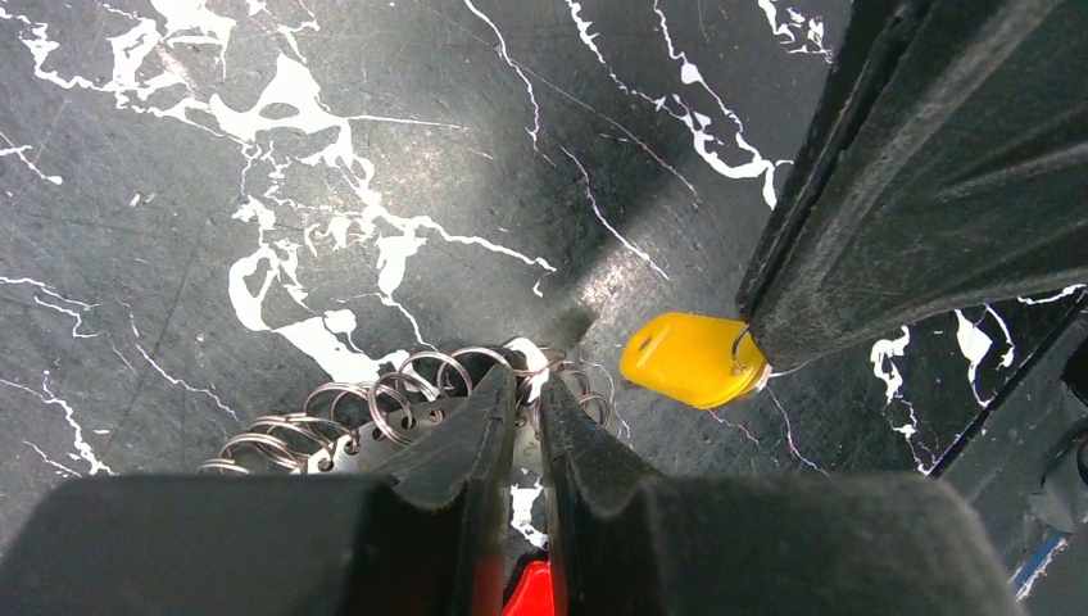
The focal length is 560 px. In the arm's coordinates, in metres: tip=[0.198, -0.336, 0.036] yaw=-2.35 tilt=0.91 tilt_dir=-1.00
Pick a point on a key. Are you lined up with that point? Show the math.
Key: at (687, 358)
Where the gripper would land if lowered vertically: (508, 371)
Gap right in the image ≈ 0.029 m
Gap up in the image ≈ 0.008 m
Image right, in the arm's axes = (cos(yaw), sin(yaw)) = (cos(-2.35), sin(-2.35)) = (-0.703, -0.711)
Image up, in the arm's axes = (-sin(yaw), cos(yaw)) = (0.711, -0.703)
Move = gap right × image right + gap up × image up = 0.029 × (-0.703, -0.711) + 0.008 × (0.711, -0.703) = (-0.015, -0.026) m
New position = tip + move = (0.198, -0.336) + (-0.015, -0.026) = (0.183, -0.362) m
Distance to move = √((-0.015)² + (-0.026)²) = 0.030 m
Lined up (within 0.02 m)? 0.030 ≥ 0.02, so no
